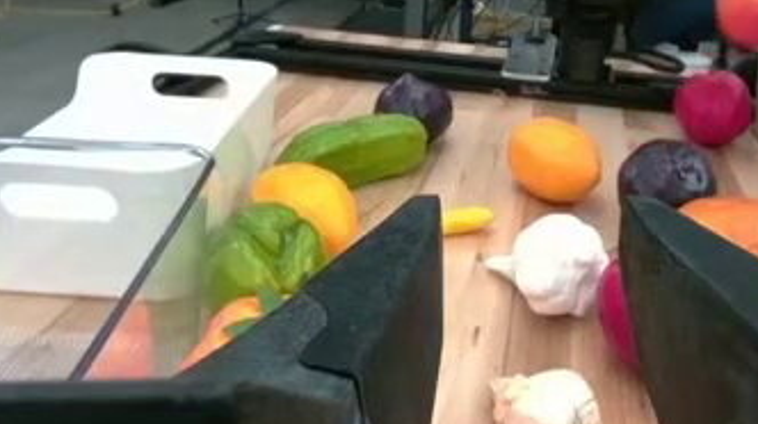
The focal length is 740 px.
- After a vertical cut through the gripper's center, which piece, left or right, should I keep to hold on to the orange fruit at x=555, y=162?
A) left
B) right
- B) right
- If the picture were flipped upside down, would the produce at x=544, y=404 be above the orange fruit at x=555, y=162?
A) yes
B) no
- A) yes
- At a constant speed, which of the orange fruit at x=555, y=162 or the produce would the camera reach later if heading straight for it?
A) the produce
B) the orange fruit
- B) the orange fruit
- To stretch a string straight from the camera to one object, which needs the longer string, the orange fruit at x=555, y=162 or the produce?
A) the orange fruit
B) the produce
- A) the orange fruit
